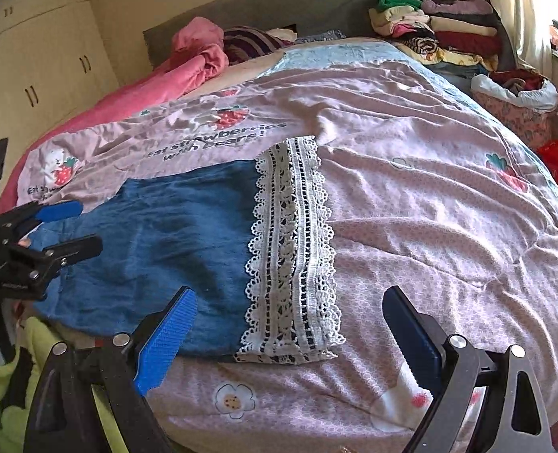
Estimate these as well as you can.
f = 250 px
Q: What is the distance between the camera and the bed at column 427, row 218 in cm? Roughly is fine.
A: The distance between the lens and the bed at column 427, row 218 is 18 cm.
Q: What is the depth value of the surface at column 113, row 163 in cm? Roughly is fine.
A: Seen from the camera, the surface at column 113, row 163 lies at a depth of 45 cm.
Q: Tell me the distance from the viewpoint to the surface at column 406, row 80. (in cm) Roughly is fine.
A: The depth of the surface at column 406, row 80 is 41 cm.
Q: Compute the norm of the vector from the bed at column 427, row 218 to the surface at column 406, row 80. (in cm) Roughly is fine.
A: The direct distance between the bed at column 427, row 218 and the surface at column 406, row 80 works out to 42 cm.
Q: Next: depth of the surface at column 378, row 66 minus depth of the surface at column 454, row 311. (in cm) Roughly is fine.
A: The camera's distance to the surface at column 378, row 66 is greater than its distance to the surface at column 454, row 311 by 39 cm.
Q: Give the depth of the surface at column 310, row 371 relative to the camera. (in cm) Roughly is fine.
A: From the viewpoint of this photo, the surface at column 310, row 371 is 13 cm away.
